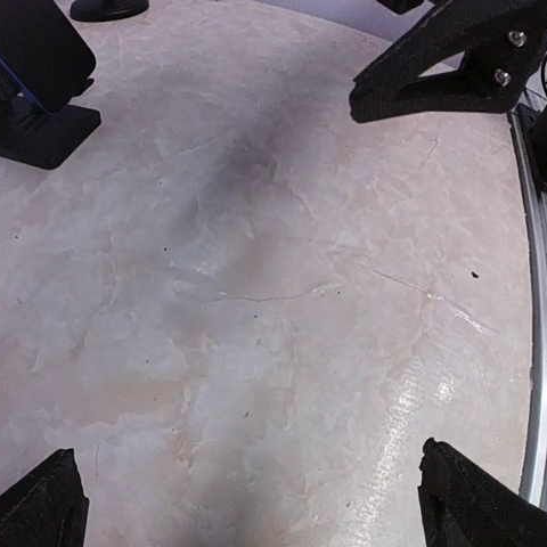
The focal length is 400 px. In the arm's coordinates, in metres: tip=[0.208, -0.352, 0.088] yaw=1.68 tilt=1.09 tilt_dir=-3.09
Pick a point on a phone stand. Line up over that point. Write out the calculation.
Phone stand: pixel (46, 133)
Where the gripper would land: (231, 497)
Error right in the image: about -0.146 m
Error up in the image: about 0.236 m
Image right, in the arm's axes = (cos(yaw), sin(yaw)) = (cos(1.68), sin(1.68)) = (-0.109, 0.994)
Image up, in the arm's axes = (-sin(yaw), cos(yaw)) = (-0.994, -0.109)
Move = error right * image right + error up * image up = -0.146 * (-0.109, 0.994) + 0.236 * (-0.994, -0.109) = (-0.219, -0.171) m
New position = tip + move = (0.208, -0.352) + (-0.219, -0.171) = (-0.011, -0.523) m
Length of the move = sqrt((-0.219)^2 + (-0.171)^2) = 0.278 m
Already lined up (within 0.02 m)? 0.278 >= 0.02, so no
